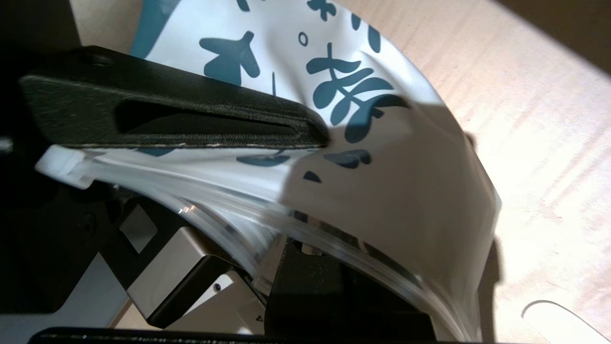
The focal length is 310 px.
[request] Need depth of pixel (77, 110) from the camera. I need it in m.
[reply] approx. 0.071 metres
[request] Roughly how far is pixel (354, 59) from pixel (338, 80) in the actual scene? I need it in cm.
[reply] approx. 1.1 centimetres
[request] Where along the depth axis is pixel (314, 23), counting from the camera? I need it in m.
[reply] approx. 0.101 metres
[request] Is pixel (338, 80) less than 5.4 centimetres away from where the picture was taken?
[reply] no
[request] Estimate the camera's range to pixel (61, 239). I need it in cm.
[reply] approx. 9.5 centimetres
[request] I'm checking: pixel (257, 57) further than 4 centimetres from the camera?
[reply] yes
